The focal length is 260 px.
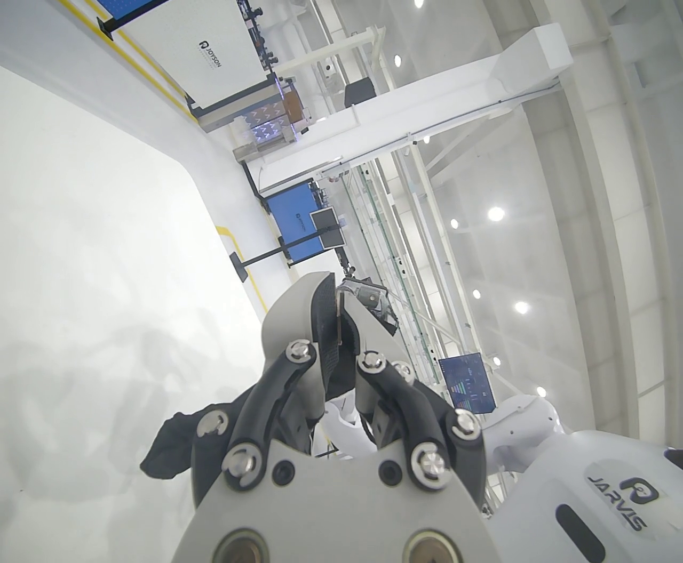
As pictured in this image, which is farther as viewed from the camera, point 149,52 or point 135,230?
point 149,52

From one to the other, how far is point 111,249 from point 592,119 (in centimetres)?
474.8

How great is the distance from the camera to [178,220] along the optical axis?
494 millimetres

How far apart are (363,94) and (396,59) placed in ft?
5.029

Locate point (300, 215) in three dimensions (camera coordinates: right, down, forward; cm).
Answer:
(-64.9, -137.3, 460.0)

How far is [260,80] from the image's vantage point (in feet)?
9.513

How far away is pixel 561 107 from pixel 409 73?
8.708 feet

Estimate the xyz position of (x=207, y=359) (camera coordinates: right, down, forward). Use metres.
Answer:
(-0.213, 0.113, 0.418)

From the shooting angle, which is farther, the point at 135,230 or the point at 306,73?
the point at 306,73

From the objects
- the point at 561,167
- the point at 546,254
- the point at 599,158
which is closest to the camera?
the point at 599,158

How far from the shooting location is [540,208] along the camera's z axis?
370.1cm

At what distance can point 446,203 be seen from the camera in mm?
4976

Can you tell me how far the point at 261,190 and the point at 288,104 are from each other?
4.546ft

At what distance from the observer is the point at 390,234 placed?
5563mm

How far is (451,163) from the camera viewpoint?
4692 mm

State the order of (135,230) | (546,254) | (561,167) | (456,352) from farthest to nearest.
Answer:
1. (456,352)
2. (546,254)
3. (561,167)
4. (135,230)

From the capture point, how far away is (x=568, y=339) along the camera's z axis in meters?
3.876

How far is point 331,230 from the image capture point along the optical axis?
2576mm

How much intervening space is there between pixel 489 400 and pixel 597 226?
112.29 inches

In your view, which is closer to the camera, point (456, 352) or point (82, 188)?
point (82, 188)

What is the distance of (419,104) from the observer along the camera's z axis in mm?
3867

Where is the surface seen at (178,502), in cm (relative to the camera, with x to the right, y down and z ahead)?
(-17.2, 23.0, 26.0)

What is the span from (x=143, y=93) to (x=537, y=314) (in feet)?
19.218
